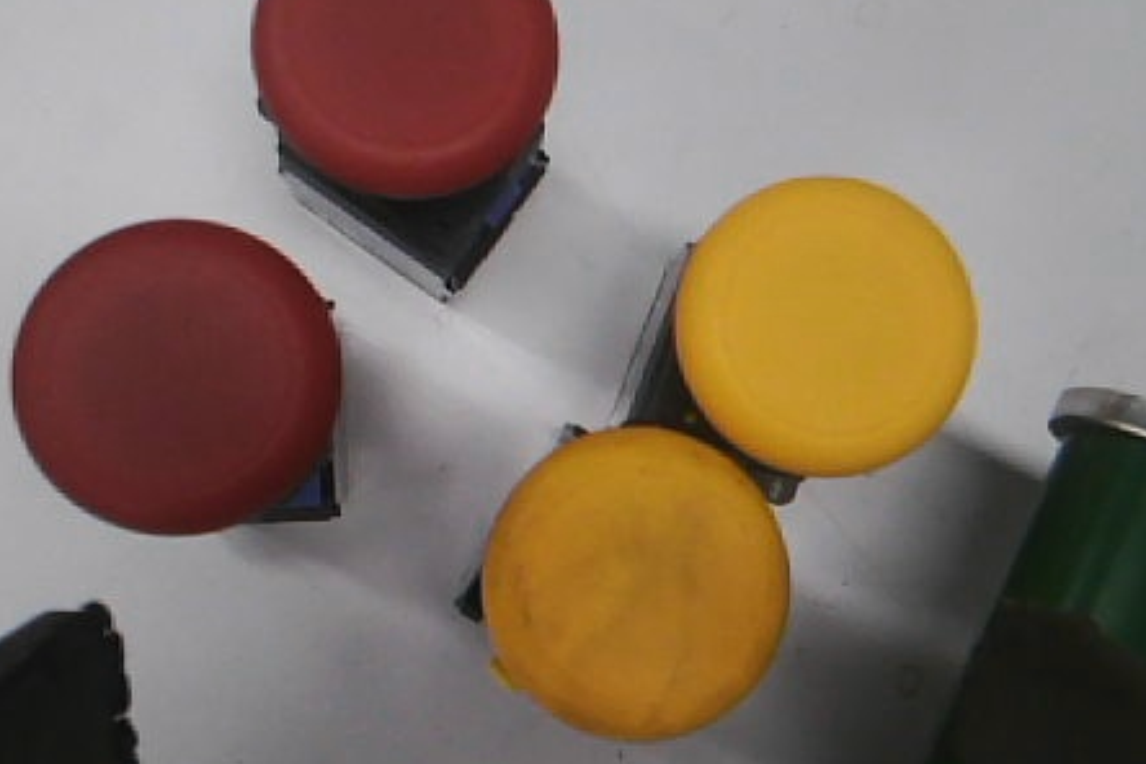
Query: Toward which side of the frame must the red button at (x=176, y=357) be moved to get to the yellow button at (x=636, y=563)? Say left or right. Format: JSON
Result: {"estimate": "right"}
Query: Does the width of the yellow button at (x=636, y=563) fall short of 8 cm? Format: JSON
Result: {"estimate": true}
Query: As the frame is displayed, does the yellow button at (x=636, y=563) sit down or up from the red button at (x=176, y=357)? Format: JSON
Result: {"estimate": "down"}
